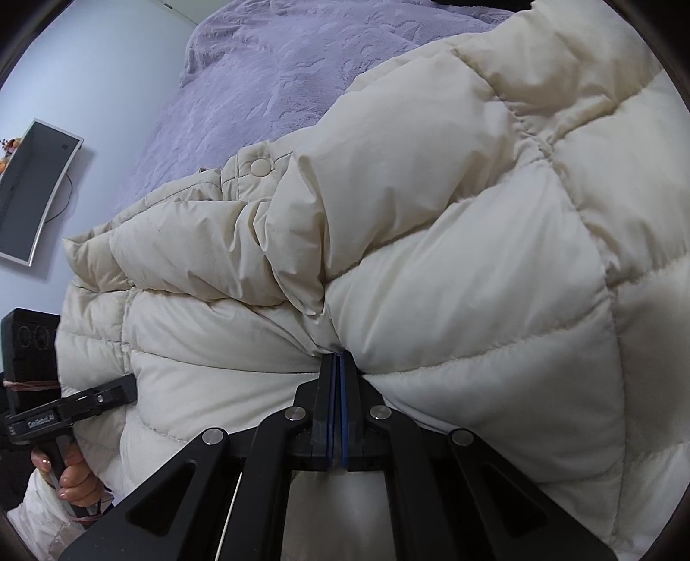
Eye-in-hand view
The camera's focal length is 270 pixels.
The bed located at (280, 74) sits 22 cm from the camera.
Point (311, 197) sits 8 cm from the camera.
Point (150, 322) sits 14 cm from the camera.
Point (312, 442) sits 6 cm from the camera.
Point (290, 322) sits 11 cm from the camera.
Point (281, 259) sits 10 cm from the camera.
